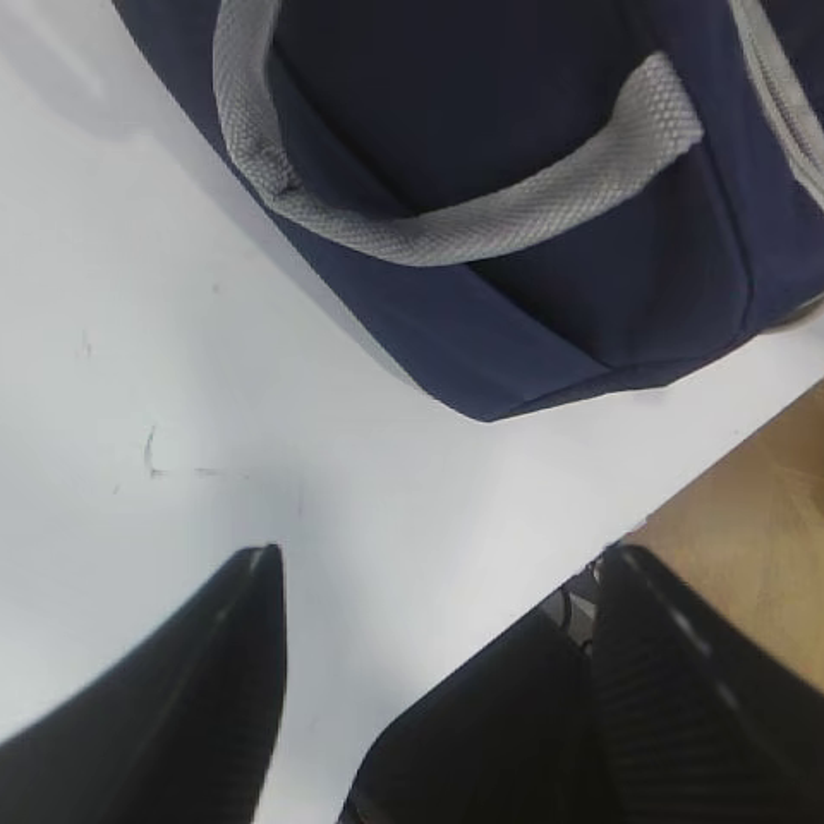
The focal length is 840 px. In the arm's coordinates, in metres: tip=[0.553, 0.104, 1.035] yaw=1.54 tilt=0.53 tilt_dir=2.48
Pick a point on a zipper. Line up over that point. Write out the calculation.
Zipper: at (814, 162)
Where the gripper would land: (240, 487)
Gap right in the picture ≈ 0.101 m
Gap up in the picture ≈ 0.085 m
Picture right, in the arm's axes = (cos(yaw), sin(yaw)) = (cos(1.54), sin(1.54)) = (0.031, 1.000)
Picture up, in the arm's axes = (-sin(yaw), cos(yaw)) = (-1.000, 0.031)
Move = gap right * picture right + gap up * picture up = 0.101 * (0.031, 1.000) + 0.085 * (-1.000, 0.031) = (-0.082, 0.104) m
Goal = tip + move = (0.553, 0.104) + (-0.082, 0.104) = (0.471, 0.208) m
Distance to move = sqrt((-0.082)^2 + 0.104^2) = 0.132 m
Lined up already (within 0.02 m)? 0.132 >= 0.02, so no
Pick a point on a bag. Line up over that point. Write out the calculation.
Bag: at (562, 201)
Where the gripper would land: (240, 487)
Gap right in the picture ≈ 0.050 m
Gap up in the picture ≈ 0.078 m
Picture right, in the arm's axes = (cos(yaw), sin(yaw)) = (cos(1.54), sin(1.54)) = (0.031, 1.000)
Picture up, in the arm's axes = (-sin(yaw), cos(yaw)) = (-1.000, 0.031)
Move = gap right * picture right + gap up * picture up = 0.050 * (0.031, 1.000) + 0.078 * (-1.000, 0.031) = (-0.076, 0.052) m
Goal = tip + move = (0.553, 0.104) + (-0.076, 0.052) = (0.477, 0.156) m
Distance to move = sqrt((-0.076)^2 + 0.052^2) = 0.092 m
Lined up already (within 0.02 m)? 0.092 >= 0.02, so no
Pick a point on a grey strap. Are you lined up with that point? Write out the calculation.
Grey strap: at (654, 127)
Where the gripper would land: (240, 487)
Gap right in the picture ≈ 0.055 m
Gap up in the picture ≈ 0.086 m
Picture right, in the arm's axes = (cos(yaw), sin(yaw)) = (cos(1.54), sin(1.54)) = (0.031, 1.000)
Picture up, in the arm's axes = (-sin(yaw), cos(yaw)) = (-1.000, 0.031)
Move = gap right * picture right + gap up * picture up = 0.055 * (0.031, 1.000) + 0.086 * (-1.000, 0.031) = (-0.084, 0.058) m
Goal = tip + move = (0.553, 0.104) + (-0.084, 0.058) = (0.469, 0.162) m
Distance to move = sqrt((-0.084)^2 + 0.058^2) = 0.102 m
Lined up (within 0.02 m)? 0.102 >= 0.02, so no
